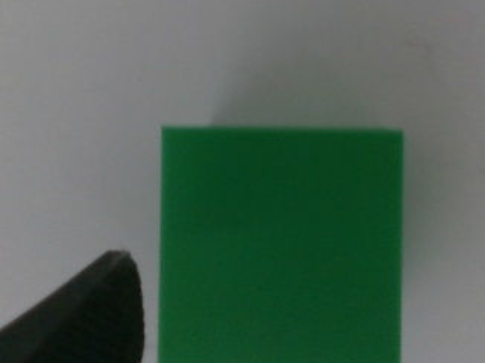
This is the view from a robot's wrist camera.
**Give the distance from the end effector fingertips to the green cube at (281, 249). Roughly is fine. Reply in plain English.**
1 in from the fingertips.

